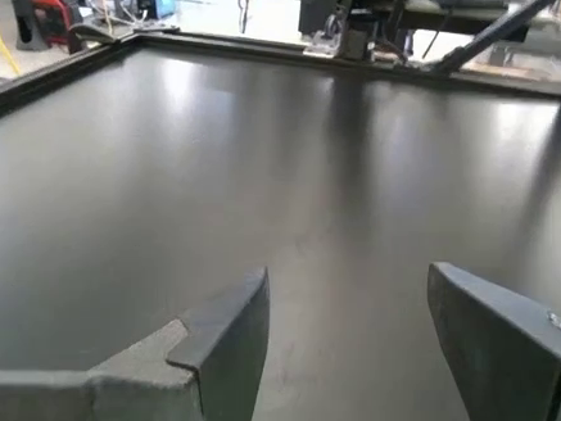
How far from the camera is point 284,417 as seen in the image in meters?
0.198

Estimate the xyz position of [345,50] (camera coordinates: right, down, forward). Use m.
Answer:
(0.109, -0.265, 0.683)

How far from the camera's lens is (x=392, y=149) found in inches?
17.40

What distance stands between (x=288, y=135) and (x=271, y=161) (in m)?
0.062

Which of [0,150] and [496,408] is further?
[0,150]

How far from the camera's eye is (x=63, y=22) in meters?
3.634

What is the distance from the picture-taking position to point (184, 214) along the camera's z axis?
331mm

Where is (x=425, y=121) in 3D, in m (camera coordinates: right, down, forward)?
(0.183, -0.112, 0.512)

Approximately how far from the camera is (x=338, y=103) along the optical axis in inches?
21.55

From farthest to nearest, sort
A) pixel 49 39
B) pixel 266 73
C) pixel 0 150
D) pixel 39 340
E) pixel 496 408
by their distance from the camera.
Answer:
pixel 49 39 > pixel 266 73 > pixel 0 150 > pixel 39 340 > pixel 496 408

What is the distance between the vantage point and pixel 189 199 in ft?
1.143

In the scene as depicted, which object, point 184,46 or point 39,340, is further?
point 184,46

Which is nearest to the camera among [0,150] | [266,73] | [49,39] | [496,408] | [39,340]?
[496,408]

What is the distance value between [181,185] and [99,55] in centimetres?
39.0

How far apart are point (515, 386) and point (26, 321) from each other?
0.256m

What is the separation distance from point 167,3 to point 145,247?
516.8cm

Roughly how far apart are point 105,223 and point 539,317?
305 millimetres

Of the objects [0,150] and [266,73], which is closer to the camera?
[0,150]

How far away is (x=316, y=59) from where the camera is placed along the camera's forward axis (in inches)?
26.89

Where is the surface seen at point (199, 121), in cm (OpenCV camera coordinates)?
(-9.1, -10.1, 48.0)

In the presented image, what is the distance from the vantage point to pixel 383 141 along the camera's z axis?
1.498 feet

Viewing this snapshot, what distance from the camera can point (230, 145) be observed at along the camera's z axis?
1.416ft

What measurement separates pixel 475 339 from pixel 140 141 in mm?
407
